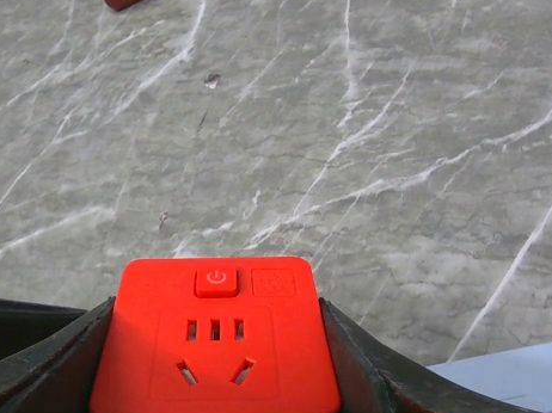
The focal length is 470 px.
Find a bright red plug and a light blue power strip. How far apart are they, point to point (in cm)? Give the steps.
Bright red plug: at (216, 384), depth ≈ 11.2 cm
Light blue power strip: at (549, 373), depth ≈ 18.6 cm
Gap in the image plane ≈ 13.1 cm
Depth gap = 18.6 - 11.2 = 7.4 cm
Straight-line distance = √(gap in the image plane² + depth gap²) = √(13.1² + 7.4²) = 15.0 cm
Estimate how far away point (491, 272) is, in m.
0.21
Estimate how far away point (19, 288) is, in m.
0.29
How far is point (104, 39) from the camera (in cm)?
36.7
